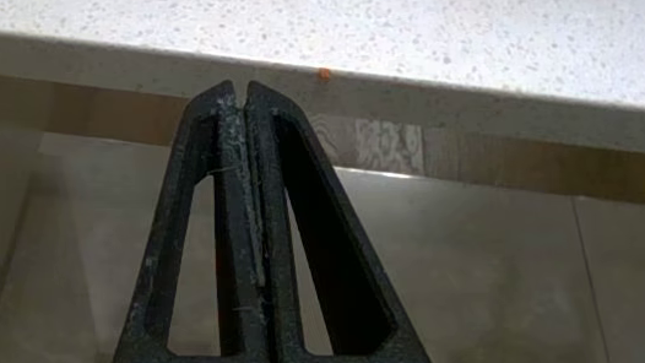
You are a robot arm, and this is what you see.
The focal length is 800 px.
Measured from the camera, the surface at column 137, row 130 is 1.51 m away.
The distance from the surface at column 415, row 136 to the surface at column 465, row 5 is 1.12 m.
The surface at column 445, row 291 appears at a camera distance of 1.42 m.
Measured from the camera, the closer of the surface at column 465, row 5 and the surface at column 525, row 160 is the surface at column 465, row 5.
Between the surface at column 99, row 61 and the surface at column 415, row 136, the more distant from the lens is the surface at column 415, row 136.
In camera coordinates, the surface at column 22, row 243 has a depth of 1.32 m.
